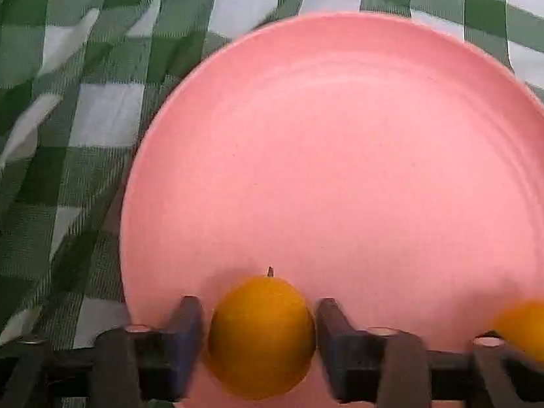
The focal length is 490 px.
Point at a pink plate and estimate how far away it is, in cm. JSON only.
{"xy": [358, 146], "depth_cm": 20.0}
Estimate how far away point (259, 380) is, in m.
0.13
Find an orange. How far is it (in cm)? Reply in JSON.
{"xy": [261, 337], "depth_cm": 13.2}
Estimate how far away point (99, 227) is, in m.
0.18
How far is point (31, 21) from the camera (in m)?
0.20
